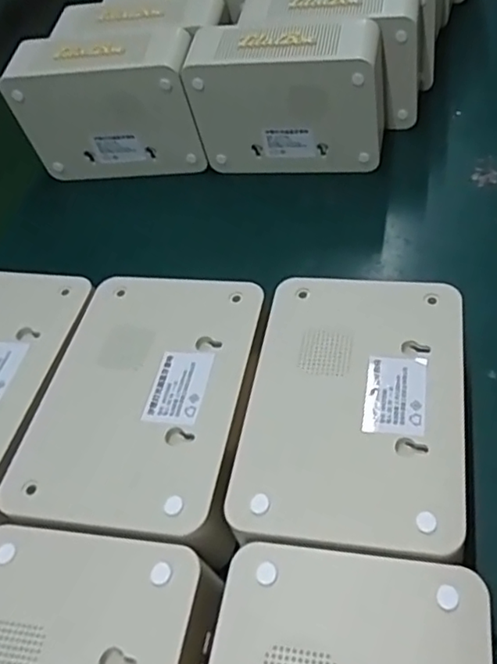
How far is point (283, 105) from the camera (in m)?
0.442
